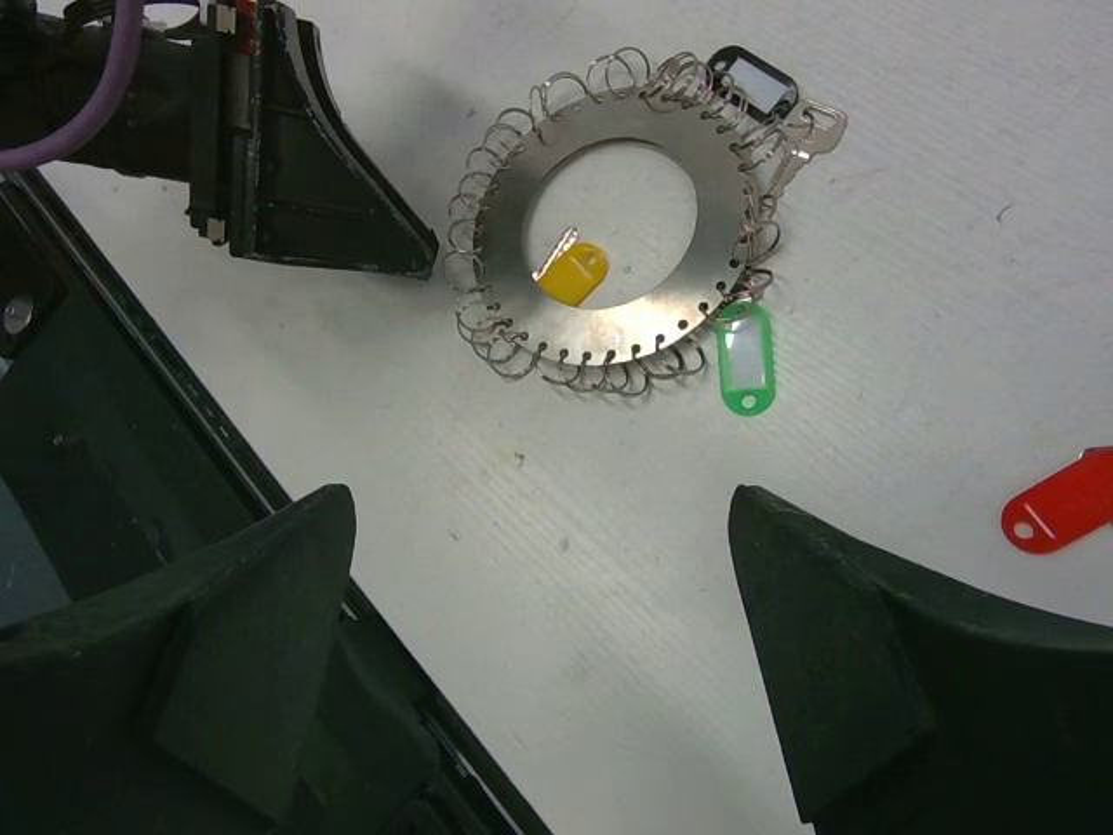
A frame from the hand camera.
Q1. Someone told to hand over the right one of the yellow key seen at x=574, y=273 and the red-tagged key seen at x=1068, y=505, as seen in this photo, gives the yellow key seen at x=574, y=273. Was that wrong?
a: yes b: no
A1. a

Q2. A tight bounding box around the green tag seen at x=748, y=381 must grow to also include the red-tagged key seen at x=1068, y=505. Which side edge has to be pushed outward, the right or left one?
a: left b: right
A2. b

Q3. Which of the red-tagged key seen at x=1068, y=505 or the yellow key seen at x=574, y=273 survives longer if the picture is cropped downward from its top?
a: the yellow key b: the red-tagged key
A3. b

